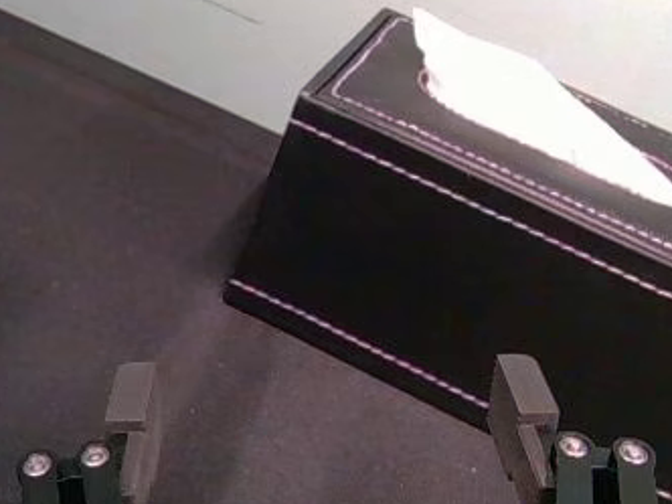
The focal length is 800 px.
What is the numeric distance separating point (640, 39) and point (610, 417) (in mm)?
404

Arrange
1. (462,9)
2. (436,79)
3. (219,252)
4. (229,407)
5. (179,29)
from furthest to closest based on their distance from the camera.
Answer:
1. (179,29)
2. (462,9)
3. (219,252)
4. (436,79)
5. (229,407)

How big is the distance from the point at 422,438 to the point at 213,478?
83 mm

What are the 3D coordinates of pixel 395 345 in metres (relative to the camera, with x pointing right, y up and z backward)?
(0.022, -0.034, -0.301)

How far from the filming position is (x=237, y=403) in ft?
0.908

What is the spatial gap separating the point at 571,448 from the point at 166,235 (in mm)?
213

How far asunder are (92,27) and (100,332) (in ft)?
1.733

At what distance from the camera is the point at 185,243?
0.334 meters

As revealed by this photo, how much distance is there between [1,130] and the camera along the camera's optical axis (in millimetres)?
350

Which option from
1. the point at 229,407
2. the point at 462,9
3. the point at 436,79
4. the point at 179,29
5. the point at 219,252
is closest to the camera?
the point at 229,407

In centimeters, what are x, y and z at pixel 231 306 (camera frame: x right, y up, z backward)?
(-4.2, -2.1, -31.4)

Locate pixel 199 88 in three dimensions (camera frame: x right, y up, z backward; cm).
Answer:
(-12.7, 15.2, -72.7)

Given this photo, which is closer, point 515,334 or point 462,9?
point 515,334

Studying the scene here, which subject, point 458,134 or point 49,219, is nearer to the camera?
point 458,134

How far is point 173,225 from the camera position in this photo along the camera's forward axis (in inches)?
13.44

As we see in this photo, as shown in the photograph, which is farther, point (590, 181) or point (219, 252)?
point (219, 252)

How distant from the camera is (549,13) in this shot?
0.612 m

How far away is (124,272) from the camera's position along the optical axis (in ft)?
1.010

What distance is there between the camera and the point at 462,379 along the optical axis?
0.985 feet

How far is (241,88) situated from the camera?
71.5 centimetres

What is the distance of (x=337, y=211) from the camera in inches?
10.97

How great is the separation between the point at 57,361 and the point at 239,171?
0.160 meters

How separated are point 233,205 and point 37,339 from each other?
127 millimetres
